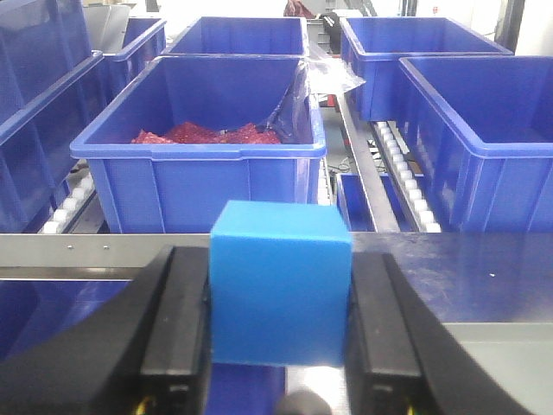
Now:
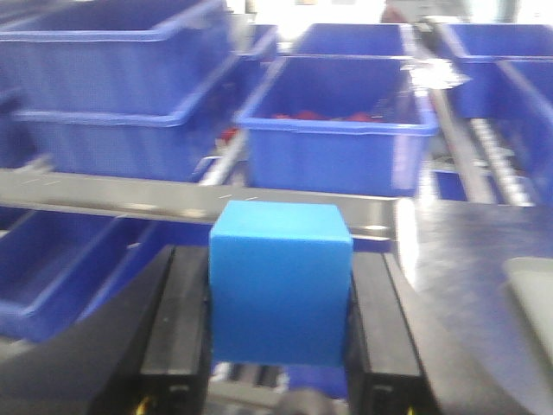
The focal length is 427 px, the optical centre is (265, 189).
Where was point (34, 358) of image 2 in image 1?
on the gripper
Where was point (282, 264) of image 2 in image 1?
moved
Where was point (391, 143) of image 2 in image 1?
[276, 169]
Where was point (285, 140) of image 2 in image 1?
[141, 170]
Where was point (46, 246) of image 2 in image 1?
out of view
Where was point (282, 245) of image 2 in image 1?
moved
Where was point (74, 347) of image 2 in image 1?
on the gripper
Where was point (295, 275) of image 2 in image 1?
moved
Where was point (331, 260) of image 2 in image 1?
moved
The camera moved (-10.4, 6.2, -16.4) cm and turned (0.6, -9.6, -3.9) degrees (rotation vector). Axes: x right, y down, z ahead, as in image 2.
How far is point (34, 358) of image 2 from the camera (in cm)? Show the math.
Same point in image 1: it moves with the camera, so can't triangulate
Depth ≈ 6.8 cm
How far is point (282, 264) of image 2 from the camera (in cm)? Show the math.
Same point in image 1: it moved, so can't triangulate
Depth ≈ 10.3 cm
